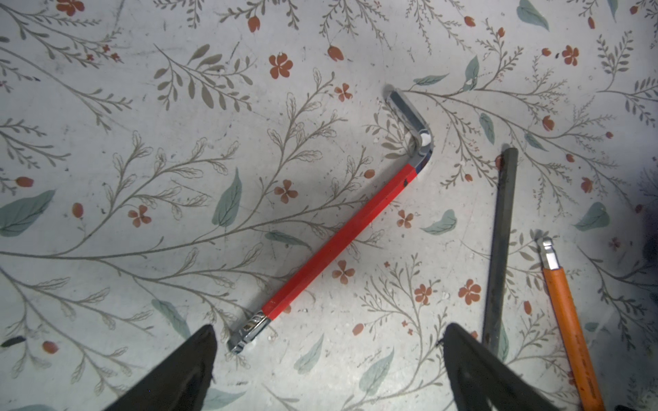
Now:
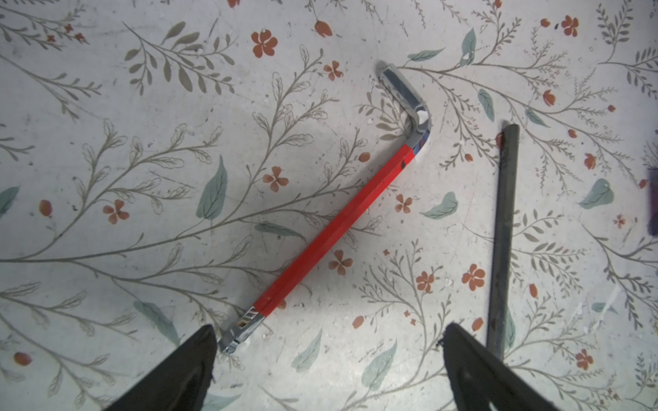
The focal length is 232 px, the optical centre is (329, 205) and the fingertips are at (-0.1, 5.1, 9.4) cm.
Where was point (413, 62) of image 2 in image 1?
[418, 86]
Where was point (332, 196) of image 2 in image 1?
[337, 209]
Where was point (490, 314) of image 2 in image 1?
[485, 328]
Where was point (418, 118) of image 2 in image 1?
[421, 140]
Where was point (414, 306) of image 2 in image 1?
[411, 316]
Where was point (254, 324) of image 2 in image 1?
[261, 326]
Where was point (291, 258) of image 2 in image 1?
[297, 266]
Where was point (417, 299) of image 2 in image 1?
[415, 310]
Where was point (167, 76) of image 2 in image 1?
[191, 94]
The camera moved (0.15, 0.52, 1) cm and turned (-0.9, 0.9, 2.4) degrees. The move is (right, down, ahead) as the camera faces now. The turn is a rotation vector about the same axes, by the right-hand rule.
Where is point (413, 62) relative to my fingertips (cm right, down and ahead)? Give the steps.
Match in image 1: (418, 86)
Lens distortion: small
Corrected for the turn = (418, 86) rotated by (0.9, -0.9, -2.4) degrees = (409, 78)
Parallax in y = 78 - 62 = 16 px
Pixels from centre = 78 - 205 = -127 px
Depth = (focal length * move down - pixels from centre * move ahead) / parallax = (232 * 0.52 - (-127) * 1) / 16 = (120.64 - (-127)) / 16 = 247.64 / 16 = 15.5 cm
Right of the camera ≈ 5.6 cm
Down from the camera ≈ -9.0 cm
Offset = (right, down, depth) - fingertips = (5.6, -9.0, 15.5) - (-0.1, 5.1, 9.4) = (5.7, -14.1, 6.1) cm
If I closed now, would that point be between the fingertips? no
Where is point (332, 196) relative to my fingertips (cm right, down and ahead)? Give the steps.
Match in image 1: (337, 209)
Lens distortion: small
Corrected for the turn = (337, 209) rotated by (0.9, -0.9, -2.4) degrees = (333, 205)
Parallax in y = 205 - 196 = 9 px, too small to triangulate
Depth by eye ≈ 14.6 cm
Right of the camera = (x - centre x) * depth / focal length = (332 - 329) * 14.6 / 232 = 0.2 cm
Down from the camera = (y - centre y) * depth / focal length = (196 - 205) * 14.6 / 232 = -0.6 cm
Offset = (right, down, depth) - fingertips = (0.2, -0.6, 14.6) - (-0.1, 5.1, 9.4) = (0.3, -5.7, 5.2) cm
If I closed now, would that point be between the fingertips? no
